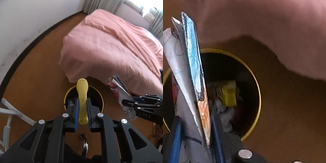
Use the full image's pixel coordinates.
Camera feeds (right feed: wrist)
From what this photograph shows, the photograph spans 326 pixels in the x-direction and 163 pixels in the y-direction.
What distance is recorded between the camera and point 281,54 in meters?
0.396

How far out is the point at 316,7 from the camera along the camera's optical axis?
24.7 cm

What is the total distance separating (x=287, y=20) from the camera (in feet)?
0.894

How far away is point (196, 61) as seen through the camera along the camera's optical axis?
114 millimetres

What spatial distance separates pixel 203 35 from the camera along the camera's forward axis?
0.422 meters

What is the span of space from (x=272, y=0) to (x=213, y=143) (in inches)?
9.32

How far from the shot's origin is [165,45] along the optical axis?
114 millimetres

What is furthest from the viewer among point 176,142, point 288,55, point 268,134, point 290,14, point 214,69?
point 268,134

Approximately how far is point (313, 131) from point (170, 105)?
1.765ft

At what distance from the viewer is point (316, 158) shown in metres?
0.621

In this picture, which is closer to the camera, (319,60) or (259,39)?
(319,60)

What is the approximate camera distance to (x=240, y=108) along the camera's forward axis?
55.4cm

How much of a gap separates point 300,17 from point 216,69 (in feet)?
1.059

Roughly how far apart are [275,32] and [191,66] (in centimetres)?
25.3

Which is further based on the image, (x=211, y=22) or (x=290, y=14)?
(x=211, y=22)

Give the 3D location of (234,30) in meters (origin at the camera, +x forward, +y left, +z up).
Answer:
(0.397, 0.021, 0.119)

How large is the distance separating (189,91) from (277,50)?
1.027 feet

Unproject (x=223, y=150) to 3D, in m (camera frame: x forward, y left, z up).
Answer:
(0.085, 0.010, -0.035)

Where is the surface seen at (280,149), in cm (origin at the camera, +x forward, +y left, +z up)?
(61.8, -14.4, -24.8)

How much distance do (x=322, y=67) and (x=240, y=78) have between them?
0.236 metres

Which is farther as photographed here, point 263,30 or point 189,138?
point 263,30

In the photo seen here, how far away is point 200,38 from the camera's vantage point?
0.442 metres

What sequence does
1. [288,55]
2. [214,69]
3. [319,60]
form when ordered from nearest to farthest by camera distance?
[319,60]
[288,55]
[214,69]
